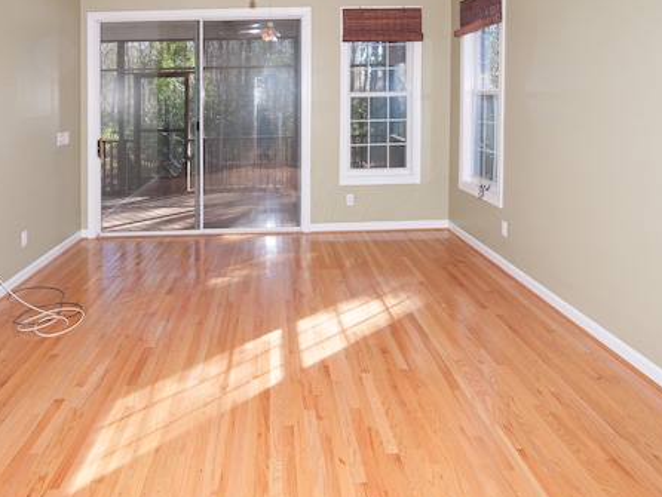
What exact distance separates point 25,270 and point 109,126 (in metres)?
2.35

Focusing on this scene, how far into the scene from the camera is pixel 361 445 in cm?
302

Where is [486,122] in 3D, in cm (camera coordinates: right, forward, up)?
(138, 709, 112)

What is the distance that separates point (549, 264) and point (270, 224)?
356 centimetres

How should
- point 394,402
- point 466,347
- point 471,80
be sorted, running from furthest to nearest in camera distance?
1. point 471,80
2. point 466,347
3. point 394,402

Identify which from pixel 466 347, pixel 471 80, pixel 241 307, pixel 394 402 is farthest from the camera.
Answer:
pixel 471 80

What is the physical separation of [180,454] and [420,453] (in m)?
0.91

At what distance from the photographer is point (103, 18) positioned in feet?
24.6

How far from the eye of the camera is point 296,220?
26.6 ft

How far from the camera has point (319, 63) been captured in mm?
7797

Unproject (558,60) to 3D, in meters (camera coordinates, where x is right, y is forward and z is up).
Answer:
(1.42, 5.01, 1.18)

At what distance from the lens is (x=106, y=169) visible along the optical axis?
773 centimetres

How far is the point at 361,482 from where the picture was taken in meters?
2.71

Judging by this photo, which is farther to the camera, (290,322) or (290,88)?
(290,88)

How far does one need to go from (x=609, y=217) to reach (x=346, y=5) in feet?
14.0

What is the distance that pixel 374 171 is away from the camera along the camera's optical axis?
26.4 ft

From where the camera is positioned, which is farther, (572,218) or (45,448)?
(572,218)

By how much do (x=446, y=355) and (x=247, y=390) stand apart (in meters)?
1.13

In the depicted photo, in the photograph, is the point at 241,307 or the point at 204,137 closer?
the point at 241,307

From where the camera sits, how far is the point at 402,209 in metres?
8.09

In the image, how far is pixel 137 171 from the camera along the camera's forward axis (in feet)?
25.7

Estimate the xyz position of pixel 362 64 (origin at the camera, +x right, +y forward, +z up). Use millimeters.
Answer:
(315, 7906, 1848)

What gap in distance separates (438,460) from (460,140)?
5073 mm
